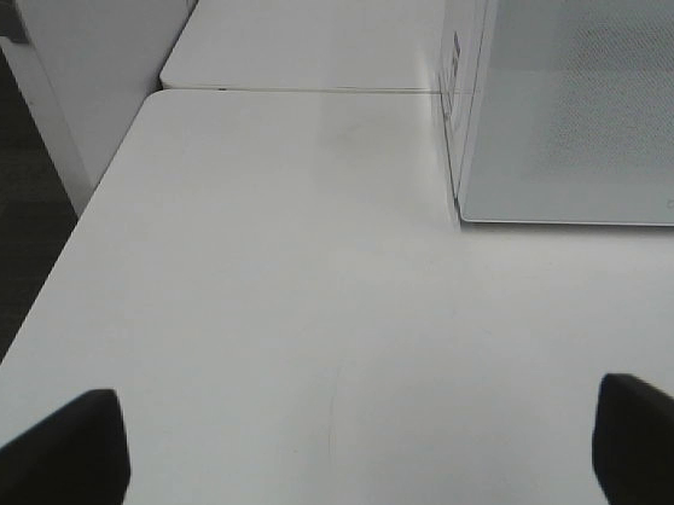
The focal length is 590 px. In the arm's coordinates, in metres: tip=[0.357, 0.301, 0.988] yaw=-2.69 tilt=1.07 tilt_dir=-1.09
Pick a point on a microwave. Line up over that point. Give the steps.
Microwave: at (593, 111)
Spot straight below the gripper: below the picture
Error right in the picture: about 0.175 m
Error up in the picture: about 0.320 m
Picture right, in the arm's axes = (cos(yaw), sin(yaw)) = (cos(-2.69), sin(-2.69)) = (-0.900, -0.436)
Picture up, in the arm's axes = (-sin(yaw), cos(yaw)) = (0.436, -0.900)
Move = error right * picture right + error up * picture up = 0.175 * (-0.900, -0.436) + 0.320 * (0.436, -0.900) = (-0.018, -0.364) m
Goal = tip + move = (0.357, 0.301) + (-0.018, -0.364) = (0.339, -0.063) m
Distance to move = sqrt((-0.018)^2 + (-0.364)^2) = 0.364 m
Lined up to begin with (within 0.02 m)? 0.364 >= 0.02, so no
